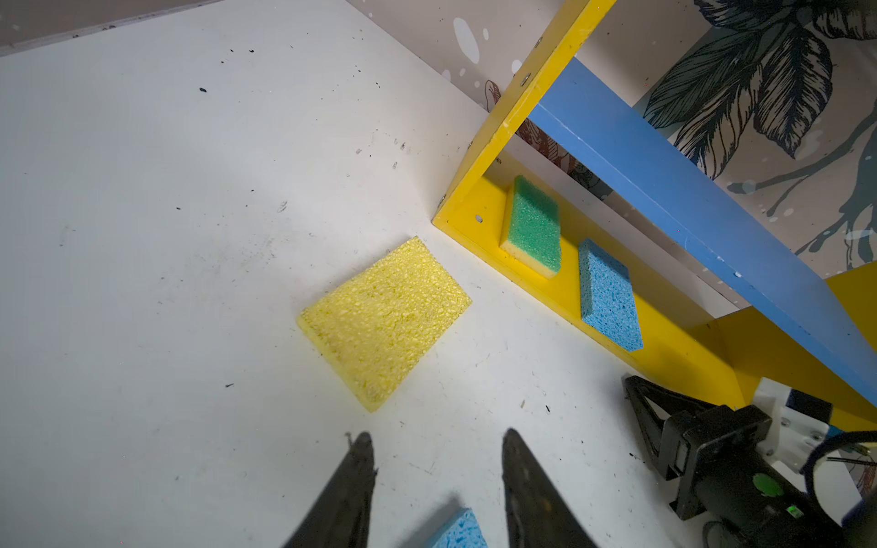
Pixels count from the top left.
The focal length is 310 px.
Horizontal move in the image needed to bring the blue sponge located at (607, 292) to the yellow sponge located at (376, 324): left.
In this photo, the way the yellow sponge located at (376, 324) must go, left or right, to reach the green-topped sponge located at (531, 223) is right.
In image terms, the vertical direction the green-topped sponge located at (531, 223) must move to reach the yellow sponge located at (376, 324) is down.
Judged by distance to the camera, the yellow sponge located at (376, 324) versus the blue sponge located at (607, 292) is closer.
